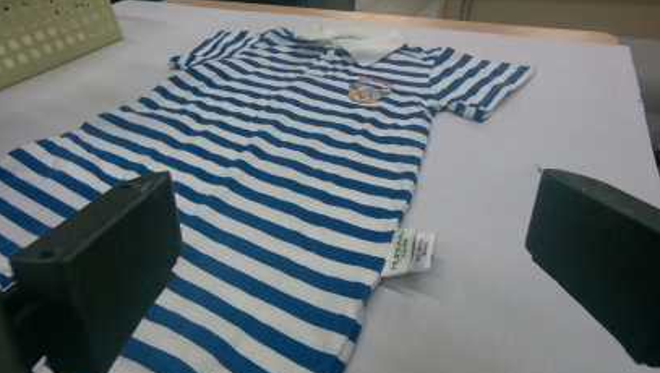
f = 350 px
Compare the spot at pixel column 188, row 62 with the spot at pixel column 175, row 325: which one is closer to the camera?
the spot at pixel column 175, row 325
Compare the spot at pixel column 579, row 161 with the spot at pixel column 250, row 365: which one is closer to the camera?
the spot at pixel column 250, row 365
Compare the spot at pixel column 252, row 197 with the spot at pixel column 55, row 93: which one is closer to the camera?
the spot at pixel column 252, row 197
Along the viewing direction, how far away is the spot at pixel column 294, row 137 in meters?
0.285 m
